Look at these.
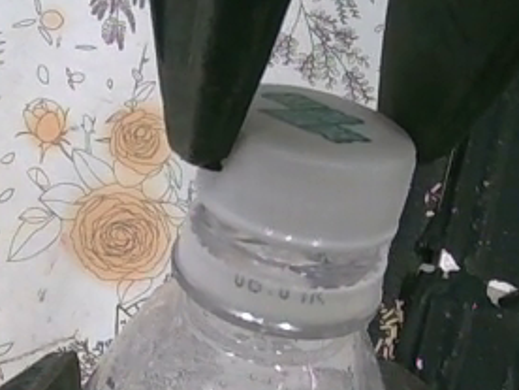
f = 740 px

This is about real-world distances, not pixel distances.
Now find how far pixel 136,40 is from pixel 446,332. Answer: 183 millimetres
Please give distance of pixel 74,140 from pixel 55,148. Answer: 8 millimetres
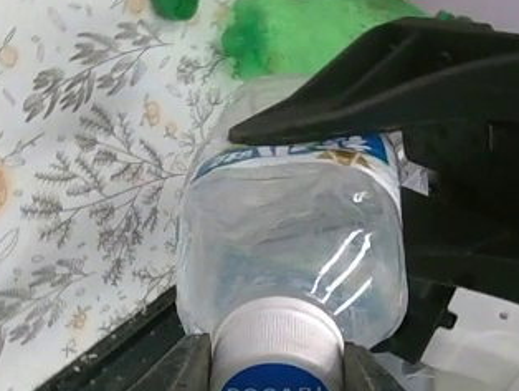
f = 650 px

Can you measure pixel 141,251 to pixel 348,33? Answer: 181 millimetres
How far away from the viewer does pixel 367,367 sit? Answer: 121 millimetres
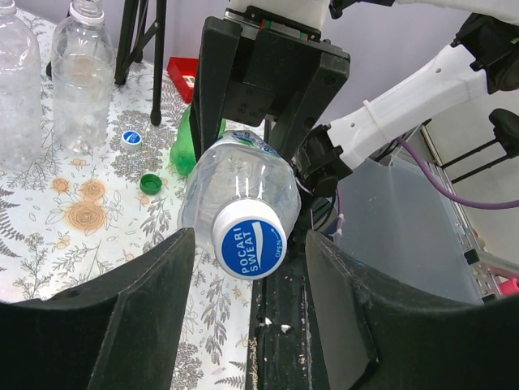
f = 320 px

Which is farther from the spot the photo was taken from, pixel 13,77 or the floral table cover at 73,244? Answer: the floral table cover at 73,244
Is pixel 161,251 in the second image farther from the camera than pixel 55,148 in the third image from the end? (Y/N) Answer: Y
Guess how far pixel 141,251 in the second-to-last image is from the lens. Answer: 407 millimetres
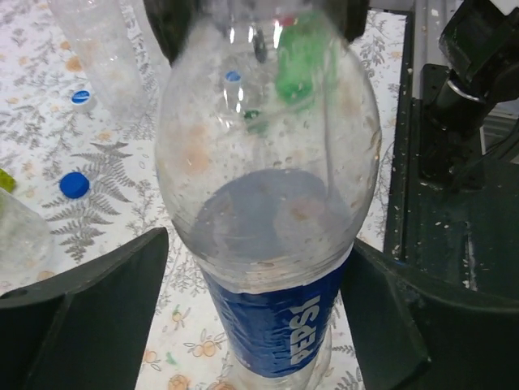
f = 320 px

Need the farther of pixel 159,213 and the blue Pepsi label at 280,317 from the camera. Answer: pixel 159,213
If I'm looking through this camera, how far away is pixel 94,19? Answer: 303 millimetres
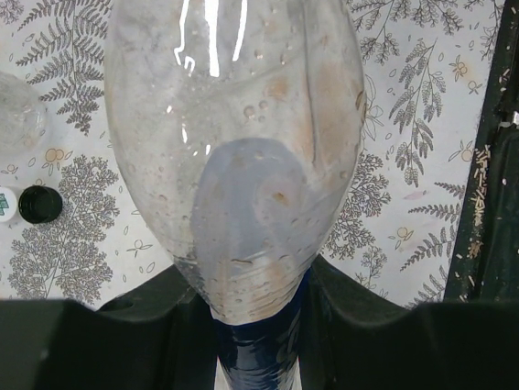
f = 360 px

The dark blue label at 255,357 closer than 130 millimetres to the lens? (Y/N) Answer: Y
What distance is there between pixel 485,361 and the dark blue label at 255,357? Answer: 71 millimetres
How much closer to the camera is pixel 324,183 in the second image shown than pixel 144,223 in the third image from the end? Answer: 260 millimetres
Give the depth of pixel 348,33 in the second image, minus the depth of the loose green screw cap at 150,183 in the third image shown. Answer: -69 millimetres
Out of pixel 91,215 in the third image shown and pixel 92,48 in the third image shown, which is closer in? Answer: pixel 92,48 in the third image shown
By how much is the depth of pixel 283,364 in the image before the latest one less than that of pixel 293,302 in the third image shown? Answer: 325 millimetres
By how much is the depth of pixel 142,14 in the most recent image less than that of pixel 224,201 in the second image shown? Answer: 107 millimetres
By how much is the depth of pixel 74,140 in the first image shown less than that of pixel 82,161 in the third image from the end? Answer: 139 millimetres
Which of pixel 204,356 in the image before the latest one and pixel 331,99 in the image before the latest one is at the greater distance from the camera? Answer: pixel 204,356 in the image before the latest one
